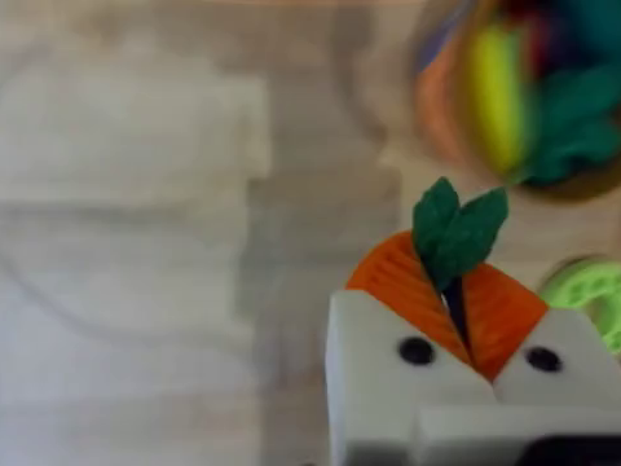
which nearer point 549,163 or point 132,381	point 549,163
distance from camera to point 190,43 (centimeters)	30.0
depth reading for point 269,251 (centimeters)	34.4
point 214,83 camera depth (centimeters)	30.9
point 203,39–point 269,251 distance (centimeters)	14.8
